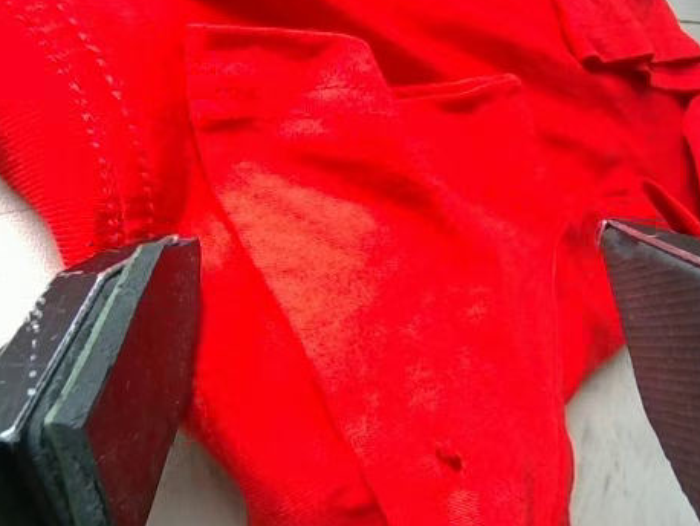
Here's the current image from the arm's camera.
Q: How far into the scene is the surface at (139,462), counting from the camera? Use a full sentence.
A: Along the camera's viewing axis, the surface at (139,462) is 2.8 in out.
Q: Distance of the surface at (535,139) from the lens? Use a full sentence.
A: From the lens, the surface at (535,139) is about 7.9 in away.
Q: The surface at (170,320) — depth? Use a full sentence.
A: The image puts the surface at (170,320) at a depth of 3.2 in.
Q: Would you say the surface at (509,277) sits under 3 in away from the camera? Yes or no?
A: no
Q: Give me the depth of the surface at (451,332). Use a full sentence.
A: From the viewpoint of this photo, the surface at (451,332) is 4.8 in away.
